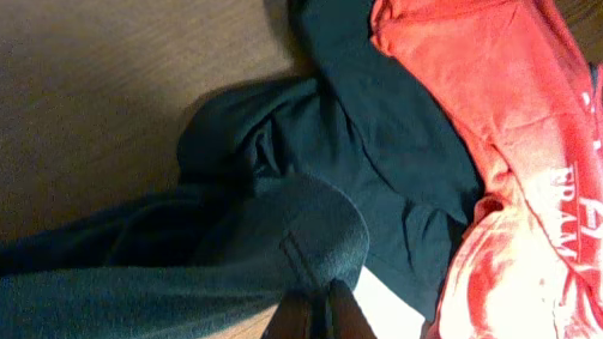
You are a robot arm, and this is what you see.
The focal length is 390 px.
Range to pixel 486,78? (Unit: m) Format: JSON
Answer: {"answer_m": 0.346}
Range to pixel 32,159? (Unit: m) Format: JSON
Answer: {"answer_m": 0.326}
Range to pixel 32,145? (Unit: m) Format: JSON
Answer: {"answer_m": 0.325}
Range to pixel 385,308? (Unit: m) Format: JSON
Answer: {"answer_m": 0.393}
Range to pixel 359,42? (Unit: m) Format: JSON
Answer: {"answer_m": 0.327}
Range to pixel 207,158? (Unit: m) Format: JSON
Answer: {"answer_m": 0.326}
